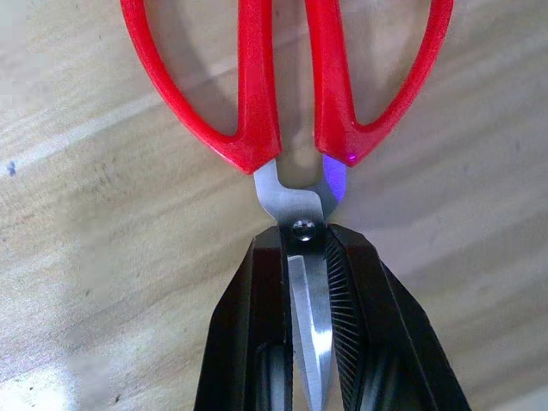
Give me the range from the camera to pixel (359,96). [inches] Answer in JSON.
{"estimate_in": 4.1}
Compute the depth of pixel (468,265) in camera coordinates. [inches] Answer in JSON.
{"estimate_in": 4.4}
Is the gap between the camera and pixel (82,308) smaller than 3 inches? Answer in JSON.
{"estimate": false}
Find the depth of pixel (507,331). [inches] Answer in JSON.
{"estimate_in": 4.5}
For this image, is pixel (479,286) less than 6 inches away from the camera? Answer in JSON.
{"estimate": true}
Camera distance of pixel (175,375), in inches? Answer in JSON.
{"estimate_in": 4.4}
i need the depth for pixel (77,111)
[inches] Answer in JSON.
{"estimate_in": 4.0}
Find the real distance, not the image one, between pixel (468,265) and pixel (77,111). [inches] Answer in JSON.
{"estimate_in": 5.3}
